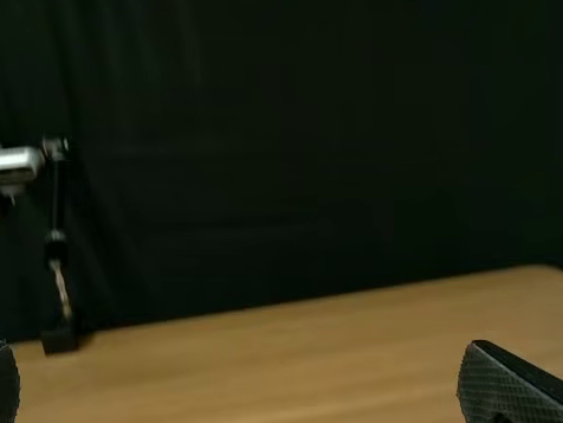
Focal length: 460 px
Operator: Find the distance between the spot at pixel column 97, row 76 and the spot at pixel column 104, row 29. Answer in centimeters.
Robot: About 6.9 centimeters, straight-line.
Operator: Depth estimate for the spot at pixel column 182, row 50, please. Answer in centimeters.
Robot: About 66.5 centimeters from the camera.
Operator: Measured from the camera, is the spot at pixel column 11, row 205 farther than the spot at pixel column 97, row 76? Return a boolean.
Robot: false
